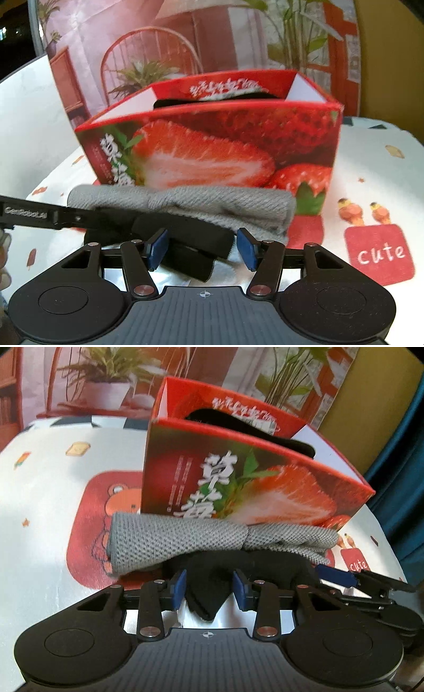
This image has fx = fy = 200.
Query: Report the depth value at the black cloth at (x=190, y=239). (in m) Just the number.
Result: 0.164
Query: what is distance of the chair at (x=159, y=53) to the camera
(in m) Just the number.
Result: 0.519
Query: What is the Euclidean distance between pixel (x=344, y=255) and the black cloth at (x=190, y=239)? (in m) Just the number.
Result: 0.154
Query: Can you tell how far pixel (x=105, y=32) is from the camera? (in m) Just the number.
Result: 0.484
